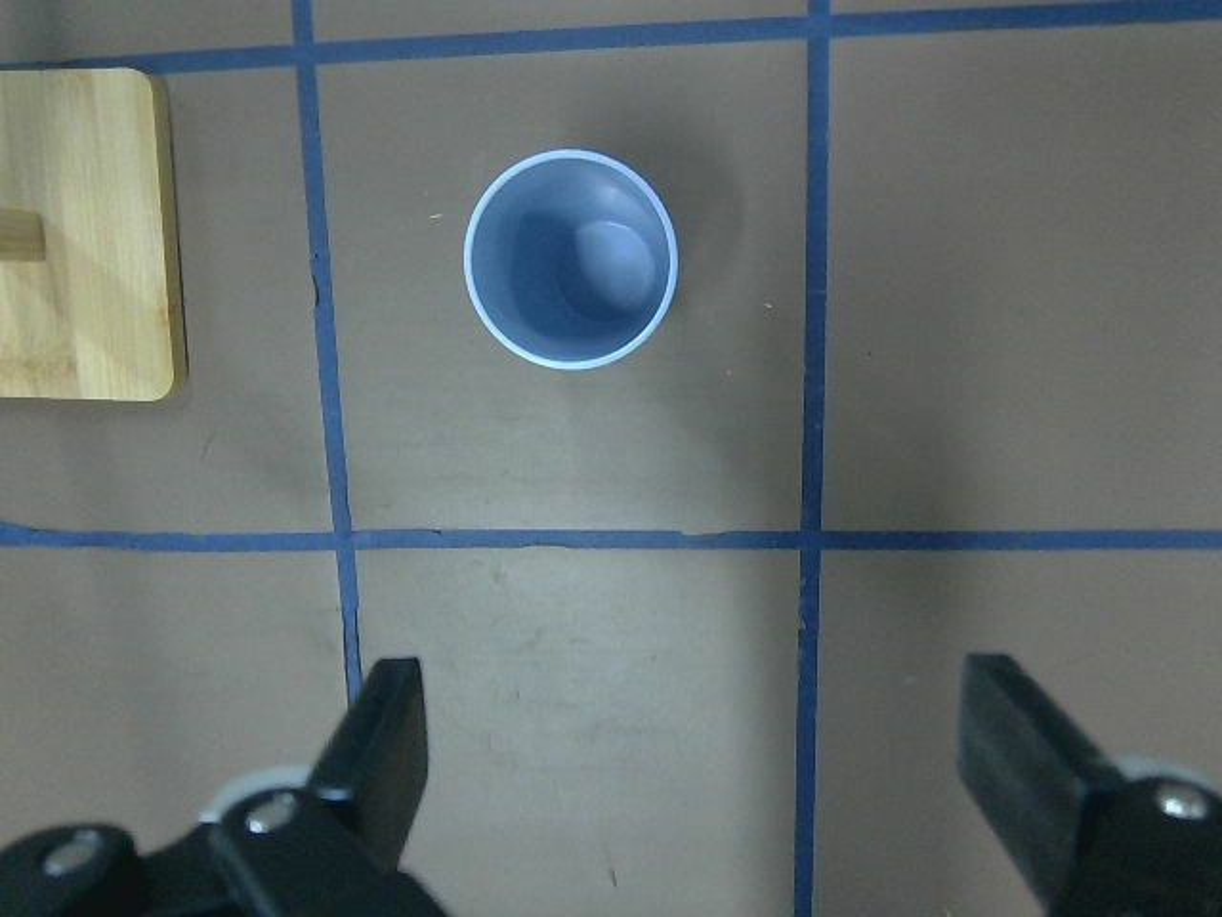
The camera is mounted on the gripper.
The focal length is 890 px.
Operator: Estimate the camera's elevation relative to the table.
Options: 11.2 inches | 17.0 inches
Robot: 17.0 inches
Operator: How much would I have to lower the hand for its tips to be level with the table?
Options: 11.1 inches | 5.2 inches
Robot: 11.1 inches
